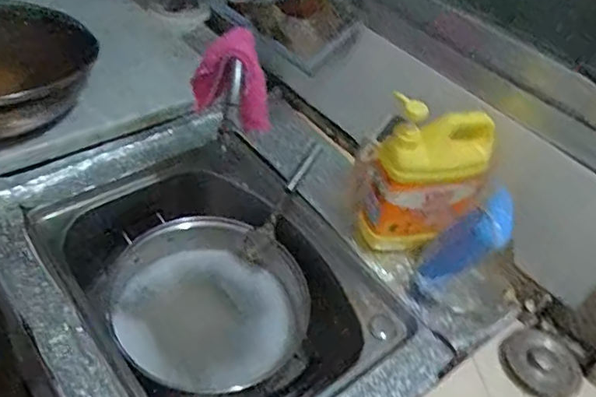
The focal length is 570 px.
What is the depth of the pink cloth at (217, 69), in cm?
75.7
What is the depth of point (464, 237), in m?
0.720
